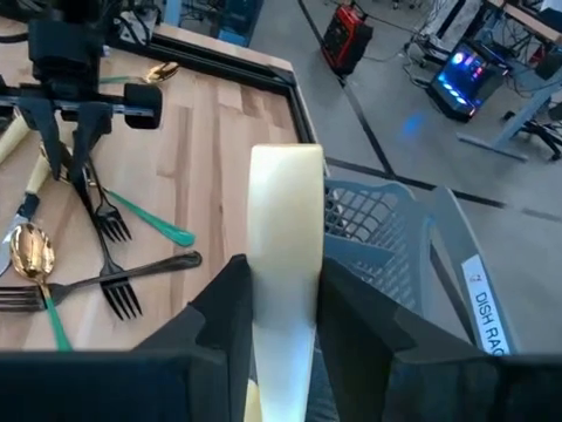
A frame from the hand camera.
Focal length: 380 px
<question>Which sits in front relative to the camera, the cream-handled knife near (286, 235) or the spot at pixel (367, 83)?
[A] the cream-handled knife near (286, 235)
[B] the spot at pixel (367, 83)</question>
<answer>A</answer>
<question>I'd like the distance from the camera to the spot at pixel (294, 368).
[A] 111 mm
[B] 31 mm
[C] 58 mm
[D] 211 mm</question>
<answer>A</answer>
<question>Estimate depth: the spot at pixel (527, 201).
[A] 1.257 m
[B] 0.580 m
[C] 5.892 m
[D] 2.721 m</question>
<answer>D</answer>
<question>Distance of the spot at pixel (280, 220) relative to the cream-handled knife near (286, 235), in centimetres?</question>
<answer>0.4 cm</answer>
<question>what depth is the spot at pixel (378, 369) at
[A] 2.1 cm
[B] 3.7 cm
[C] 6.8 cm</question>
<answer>C</answer>
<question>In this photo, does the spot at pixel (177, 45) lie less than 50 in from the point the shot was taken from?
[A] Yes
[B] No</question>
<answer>A</answer>
